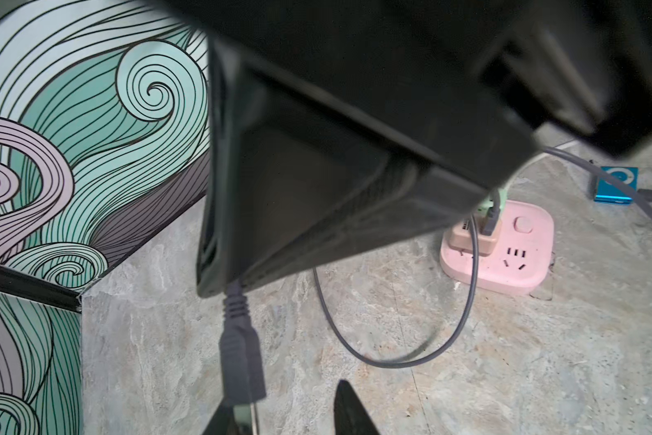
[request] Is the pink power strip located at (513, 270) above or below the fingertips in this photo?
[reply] above
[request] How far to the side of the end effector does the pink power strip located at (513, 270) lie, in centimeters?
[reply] right: 23.7 centimeters
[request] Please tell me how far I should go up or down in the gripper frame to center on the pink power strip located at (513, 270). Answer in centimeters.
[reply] down: 7.5 centimeters
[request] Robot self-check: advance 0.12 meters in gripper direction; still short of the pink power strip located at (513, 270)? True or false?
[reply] true
